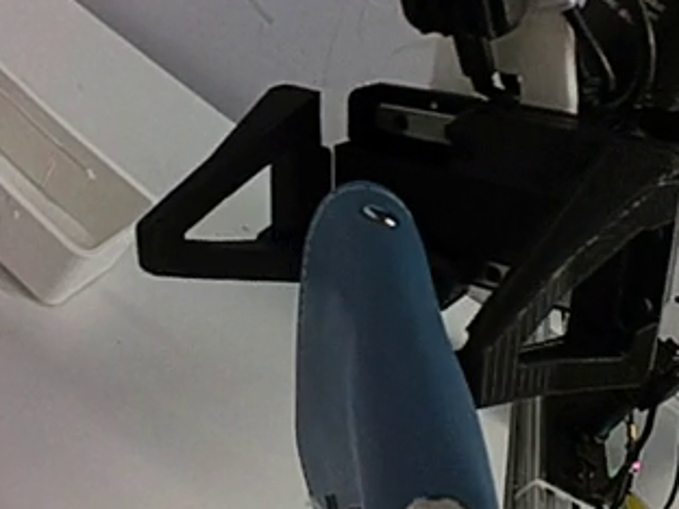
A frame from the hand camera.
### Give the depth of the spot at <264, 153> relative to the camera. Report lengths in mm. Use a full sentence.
In camera coordinates, the spot at <264, 153> has a depth of 226 millimeters.

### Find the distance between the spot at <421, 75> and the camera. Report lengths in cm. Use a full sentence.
The range from the camera to the spot at <421, 75> is 75.9 centimeters.

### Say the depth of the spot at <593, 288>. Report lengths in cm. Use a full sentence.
The depth of the spot at <593, 288> is 19.4 centimeters.

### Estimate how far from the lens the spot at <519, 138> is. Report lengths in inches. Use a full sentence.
Measured from the camera, the spot at <519, 138> is 8.5 inches away.

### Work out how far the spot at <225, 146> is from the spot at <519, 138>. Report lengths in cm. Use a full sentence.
The Euclidean distance from the spot at <225, 146> to the spot at <519, 138> measures 8.8 centimeters.

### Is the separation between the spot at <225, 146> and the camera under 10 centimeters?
No

